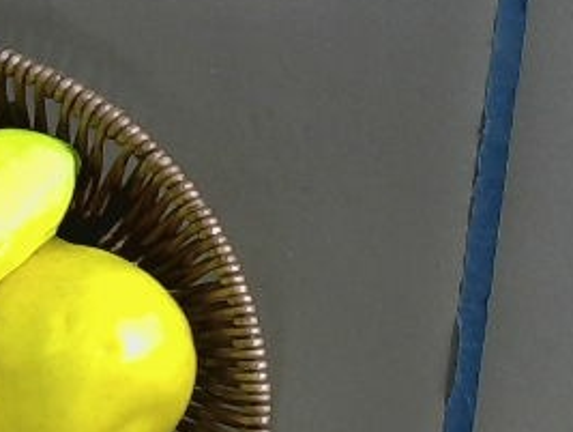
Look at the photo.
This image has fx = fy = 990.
<question>What's nearer the camera in this picture, the spot at pixel column 537, row 353 or the stubby yellow fruit at column 61, row 370?</question>
<answer>the stubby yellow fruit at column 61, row 370</answer>
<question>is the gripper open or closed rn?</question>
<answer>Can't tell, no gripper fingers are visible in this shot.</answer>
<question>The spot at pixel column 563, row 5 or the spot at pixel column 114, row 351, farther from camera?</question>
<answer>the spot at pixel column 563, row 5</answer>
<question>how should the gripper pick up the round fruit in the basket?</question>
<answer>Use a gentle, wide grip around its sides so it doesn't bruise or slip on the smooth skin.</answer>
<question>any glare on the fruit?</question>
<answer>Yes, there's a bright shiny highlight on the rounded fruit at the lower left.</answer>
